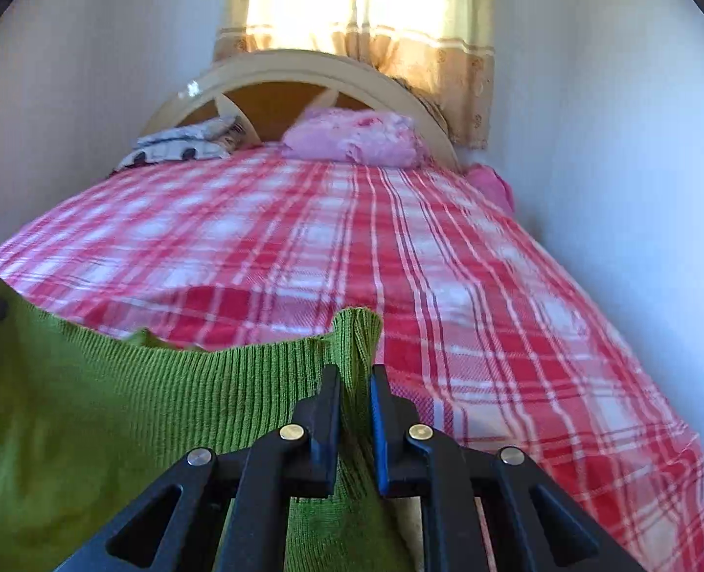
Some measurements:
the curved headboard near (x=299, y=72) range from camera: 47.4 in
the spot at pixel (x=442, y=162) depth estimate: 55.4 in
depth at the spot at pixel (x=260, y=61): 45.9 in
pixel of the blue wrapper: not in view
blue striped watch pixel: not in the image
